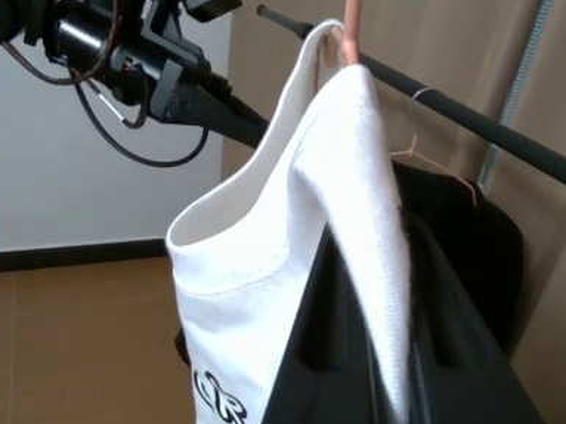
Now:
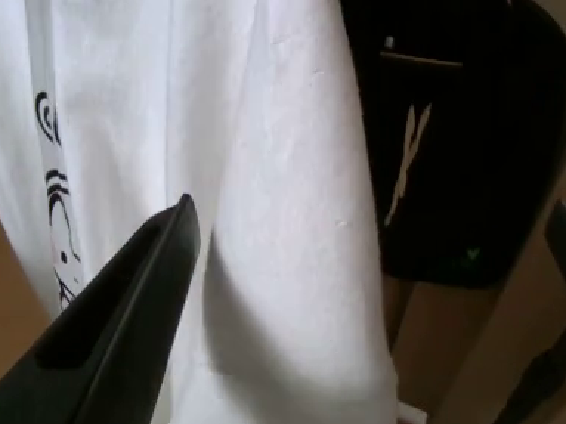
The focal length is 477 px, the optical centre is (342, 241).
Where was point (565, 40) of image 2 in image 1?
[518, 232]
